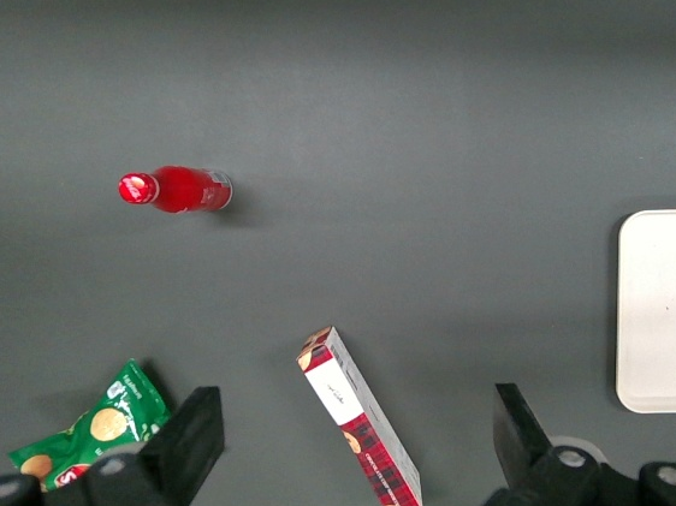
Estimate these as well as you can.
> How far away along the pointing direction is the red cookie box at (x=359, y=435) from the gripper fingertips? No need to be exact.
34 centimetres
